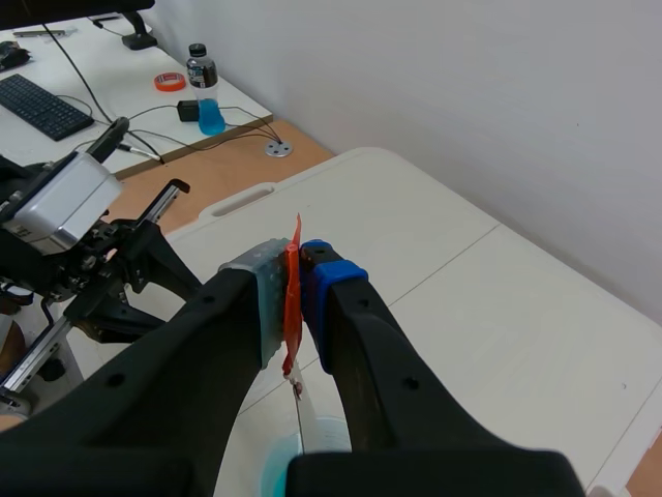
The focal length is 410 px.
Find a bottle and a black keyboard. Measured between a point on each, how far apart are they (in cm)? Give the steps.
Bottle: pixel (203, 77), depth ≈ 97.7 cm
Black keyboard: pixel (58, 119), depth ≈ 109.1 cm
Gap in the image plane ≈ 44.1 cm
Depth gap = 109.1 - 97.7 = 11.4 cm
Distance = √(gap in the image plane² + depth gap²) = √(44.1² + 11.4²) = 45.5 cm
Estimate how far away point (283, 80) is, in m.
1.075
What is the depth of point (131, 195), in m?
0.930
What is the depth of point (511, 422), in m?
0.401
